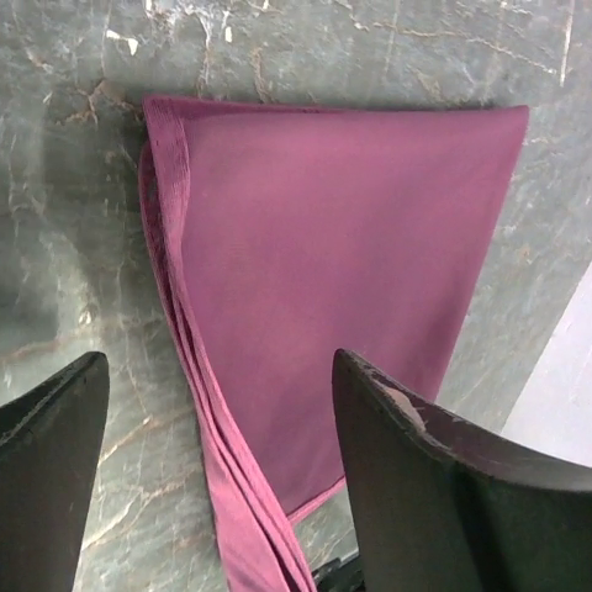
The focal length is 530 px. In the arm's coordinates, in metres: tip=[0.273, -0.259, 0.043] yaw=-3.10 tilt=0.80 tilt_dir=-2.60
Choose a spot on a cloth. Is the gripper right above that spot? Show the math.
Cloth: pixel (322, 210)
Going straight down, the gripper lands at: (145, 315)
Gap right in the picture ≈ 0.078 m
Gap up in the picture ≈ 0.018 m
Picture right, in the arm's axes = (cos(yaw), sin(yaw)) = (cos(-3.10), sin(-3.10)) = (-0.999, -0.042)
Picture up, in the arm's axes = (-sin(yaw), cos(yaw)) = (0.042, -0.999)
Move = gap right × picture right + gap up × picture up = 0.078 × (-0.999, -0.042) + 0.018 × (0.042, -0.999) = (-0.077, -0.021) m
Target = tip + move = (0.273, -0.259) + (-0.077, -0.021) = (0.196, -0.280) m
Distance to move = √((-0.077)² + (-0.021)²) = 0.080 m
Lined up (within 0.02 m)? 0.080 ≥ 0.02, so no
